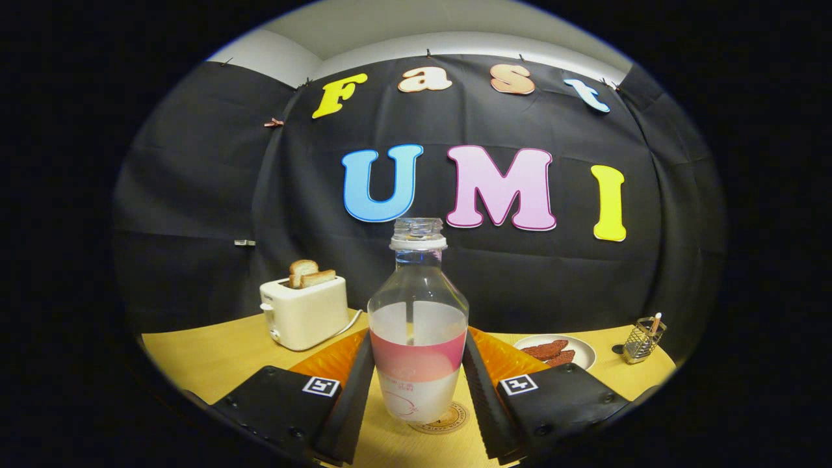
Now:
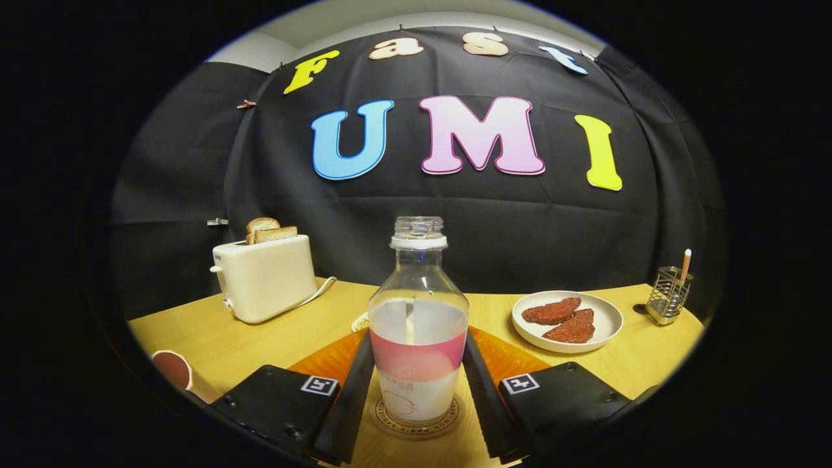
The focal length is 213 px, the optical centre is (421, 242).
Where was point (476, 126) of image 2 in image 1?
[498, 181]
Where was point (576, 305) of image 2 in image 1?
[563, 346]
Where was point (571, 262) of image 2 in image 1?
[569, 306]
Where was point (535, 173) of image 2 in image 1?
[546, 229]
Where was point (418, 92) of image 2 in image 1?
[447, 138]
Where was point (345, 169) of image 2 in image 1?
[375, 213]
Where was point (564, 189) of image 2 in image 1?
[571, 243]
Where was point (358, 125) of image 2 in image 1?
[388, 169]
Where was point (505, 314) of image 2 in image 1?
hidden
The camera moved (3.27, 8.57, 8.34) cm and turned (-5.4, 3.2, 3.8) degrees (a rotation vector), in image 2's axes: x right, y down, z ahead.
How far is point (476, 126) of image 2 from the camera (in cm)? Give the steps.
In image 1: (498, 181)
Lens distortion: too large to triangulate
Depth ≈ 48.7 cm
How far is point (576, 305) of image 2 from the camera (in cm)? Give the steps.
In image 1: (563, 346)
Lens distortion: too large to triangulate
Depth ≈ 29.3 cm
